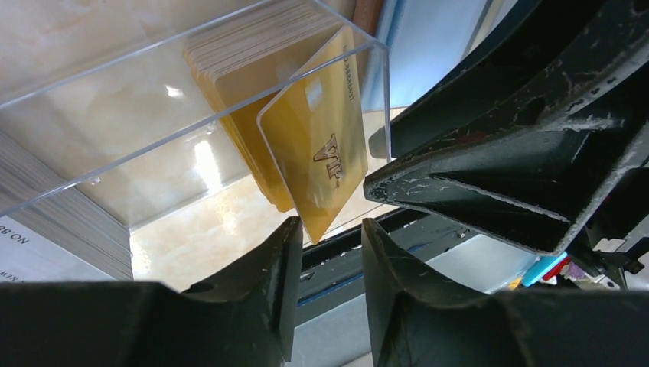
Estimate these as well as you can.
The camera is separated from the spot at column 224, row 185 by 203 mm.
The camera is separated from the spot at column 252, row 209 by 230 mm.
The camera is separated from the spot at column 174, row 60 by 140 mm.
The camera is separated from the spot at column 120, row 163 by 159 mm.
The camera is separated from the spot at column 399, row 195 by 147 mm.
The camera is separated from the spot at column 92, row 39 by 122 mm.
